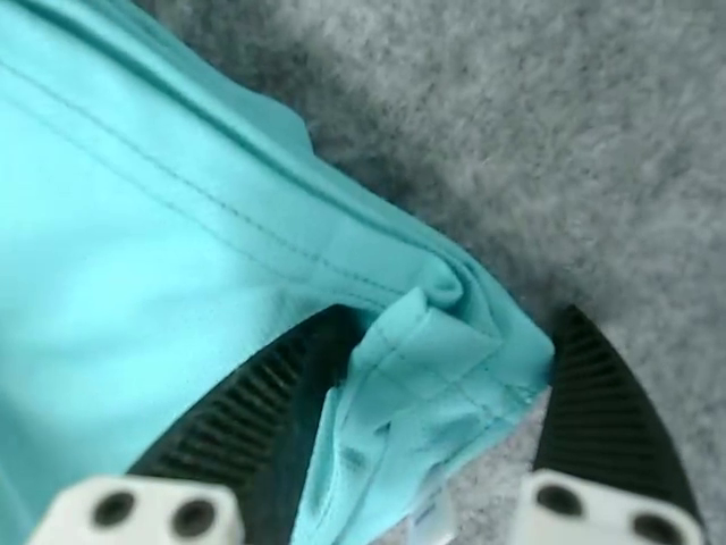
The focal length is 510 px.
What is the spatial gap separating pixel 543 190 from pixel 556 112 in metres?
0.014

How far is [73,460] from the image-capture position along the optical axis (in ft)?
0.498

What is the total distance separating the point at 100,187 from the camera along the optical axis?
11.8 centimetres

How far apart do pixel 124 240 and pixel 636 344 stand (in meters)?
0.117

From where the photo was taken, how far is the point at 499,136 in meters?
0.098

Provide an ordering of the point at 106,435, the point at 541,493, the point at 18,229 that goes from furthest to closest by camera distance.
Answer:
the point at 106,435
the point at 18,229
the point at 541,493

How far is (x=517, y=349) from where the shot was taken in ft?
0.353

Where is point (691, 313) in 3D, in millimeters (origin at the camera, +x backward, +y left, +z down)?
(-104, -68, 10)

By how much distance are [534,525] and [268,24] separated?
95mm

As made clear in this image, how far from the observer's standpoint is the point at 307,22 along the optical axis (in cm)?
9.6

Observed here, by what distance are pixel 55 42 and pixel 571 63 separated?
0.101m

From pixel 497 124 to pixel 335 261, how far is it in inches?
1.76

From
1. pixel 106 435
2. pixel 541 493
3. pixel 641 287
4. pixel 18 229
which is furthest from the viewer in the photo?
pixel 106 435

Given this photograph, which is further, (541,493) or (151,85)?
(151,85)

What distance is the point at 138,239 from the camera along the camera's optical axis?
0.122m

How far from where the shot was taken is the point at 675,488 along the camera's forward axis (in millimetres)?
77

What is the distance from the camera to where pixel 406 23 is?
9.3 centimetres

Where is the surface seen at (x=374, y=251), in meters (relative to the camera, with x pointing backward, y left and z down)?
(-0.112, -0.004, -0.003)

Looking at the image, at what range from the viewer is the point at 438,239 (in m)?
0.107

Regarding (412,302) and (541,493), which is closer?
(541,493)

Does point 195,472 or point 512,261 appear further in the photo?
point 512,261

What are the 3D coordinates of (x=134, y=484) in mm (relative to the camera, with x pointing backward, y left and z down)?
(-78, 33, 33)
